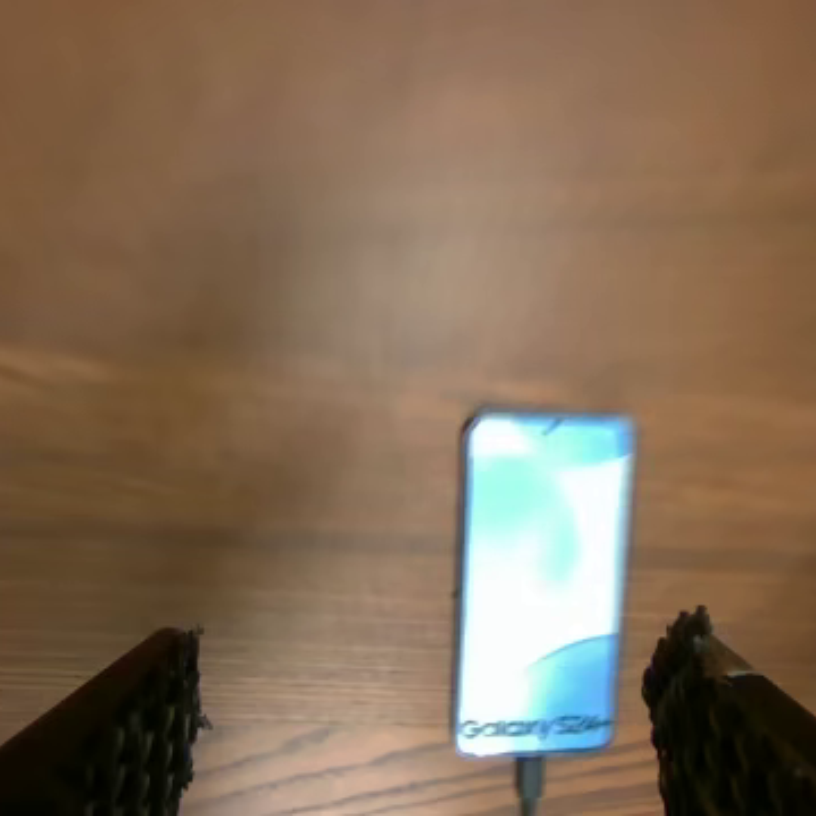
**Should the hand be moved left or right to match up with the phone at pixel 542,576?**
right

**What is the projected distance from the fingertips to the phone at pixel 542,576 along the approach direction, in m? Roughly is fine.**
0.19

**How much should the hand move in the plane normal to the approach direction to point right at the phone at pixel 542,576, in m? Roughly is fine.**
right: 0.06, then down: 0.14

